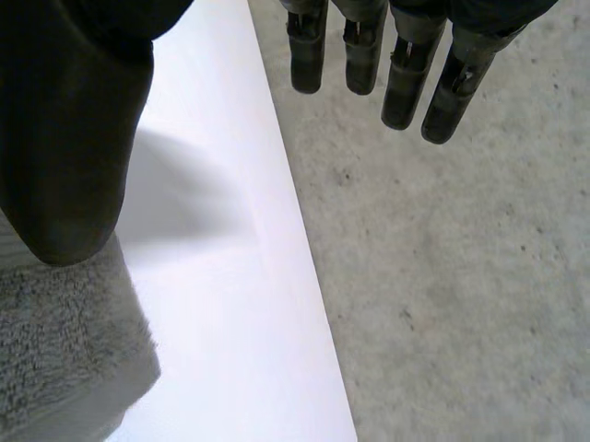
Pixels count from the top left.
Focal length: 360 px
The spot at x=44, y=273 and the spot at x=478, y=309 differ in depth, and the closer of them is the spot at x=44, y=273.
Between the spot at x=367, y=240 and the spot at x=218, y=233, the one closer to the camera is the spot at x=218, y=233.
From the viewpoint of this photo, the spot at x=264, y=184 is 41 centimetres away.
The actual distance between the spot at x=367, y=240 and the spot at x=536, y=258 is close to 20 centimetres.
